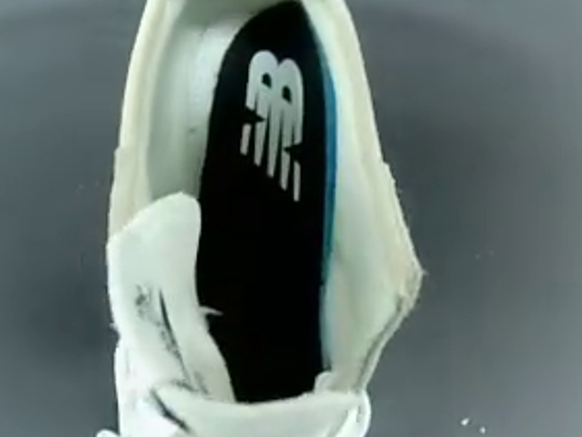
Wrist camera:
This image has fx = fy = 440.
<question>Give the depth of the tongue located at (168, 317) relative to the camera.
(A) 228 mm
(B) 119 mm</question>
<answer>(B)</answer>
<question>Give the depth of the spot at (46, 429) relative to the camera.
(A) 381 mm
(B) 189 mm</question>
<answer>(B)</answer>
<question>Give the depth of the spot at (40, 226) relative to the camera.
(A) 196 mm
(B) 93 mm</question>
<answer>(A)</answer>
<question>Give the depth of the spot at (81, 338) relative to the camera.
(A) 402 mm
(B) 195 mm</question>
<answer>(B)</answer>
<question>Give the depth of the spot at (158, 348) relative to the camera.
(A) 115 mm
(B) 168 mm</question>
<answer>(A)</answer>
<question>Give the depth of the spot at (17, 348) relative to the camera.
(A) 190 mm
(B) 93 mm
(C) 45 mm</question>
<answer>(A)</answer>
